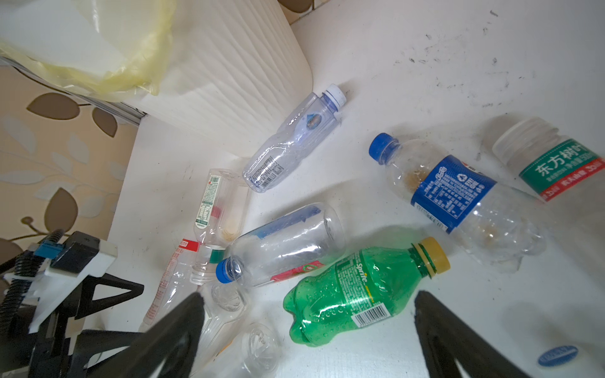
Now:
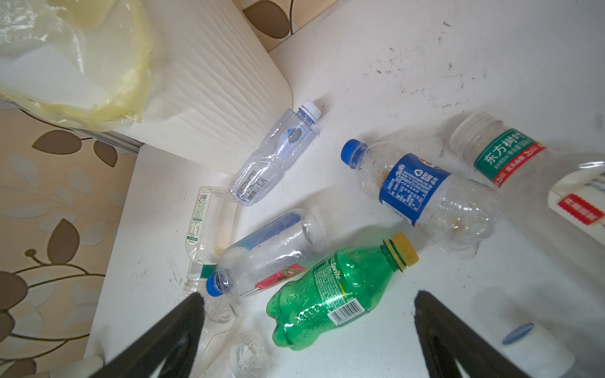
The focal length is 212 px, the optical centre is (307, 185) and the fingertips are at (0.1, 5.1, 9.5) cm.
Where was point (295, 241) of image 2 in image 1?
[316, 235]
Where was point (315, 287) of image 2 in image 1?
[339, 287]
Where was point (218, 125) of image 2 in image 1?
[237, 104]
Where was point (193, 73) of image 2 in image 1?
[216, 44]
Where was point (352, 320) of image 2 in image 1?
[375, 323]
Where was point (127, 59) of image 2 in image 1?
[147, 21]
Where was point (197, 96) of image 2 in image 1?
[218, 71]
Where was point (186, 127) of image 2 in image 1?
[203, 104]
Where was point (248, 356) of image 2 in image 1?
[258, 346]
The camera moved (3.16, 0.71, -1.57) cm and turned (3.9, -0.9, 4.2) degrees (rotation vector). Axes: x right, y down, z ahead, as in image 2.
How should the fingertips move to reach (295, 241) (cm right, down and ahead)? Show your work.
In image 1: (316, 235)
Lens distortion: small
With the camera's turn undone = (316, 235) rotated by (-3.9, 0.9, -4.2) degrees = (324, 250)
Shift in x = 324 - 295 = 29 px
Pixels from centre = 324 - 307 = 17 px
Depth = (focal length * move right - pixels from centre * move ahead) / shift = (212 * 3.16 - 17 * (-1.57)) / 29 = (669.92 - (-26.69)) / 29 = 696.61 / 29 = 24.0 cm
Right of the camera ≈ -1.3 cm
Down from the camera ≈ 5.9 cm
From the fingertips = (right, down, depth) - fingertips = (-1.3, 5.9, 24.0) - (0.1, 5.1, 9.5) = (-1.4, 0.8, 14.5) cm
Between the fingers? no
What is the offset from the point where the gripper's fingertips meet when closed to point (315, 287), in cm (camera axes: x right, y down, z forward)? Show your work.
In image 1: (339, 287)
Lens distortion: small
With the camera's turn undone = (339, 287) rotated by (-3.9, 0.9, -4.2) degrees = (352, 303)
Shift in x = 352 - 315 = 37 px
Pixels from centre = 352 - 307 = 45 px
Depth = (focal length * move right - pixels from centre * move ahead) / shift = (212 * 3.16 - 45 * (-1.57)) / 37 = (669.92 - (-70.65)) / 37 = 740.57 / 37 = 20.0 cm
Right of the camera ≈ 0.8 cm
Down from the camera ≈ 9.0 cm
From the fingertips = (right, down, depth) - fingertips = (0.8, 9.0, 20.0) - (0.1, 5.1, 9.5) = (0.7, 3.9, 10.5) cm
Between the fingers? no
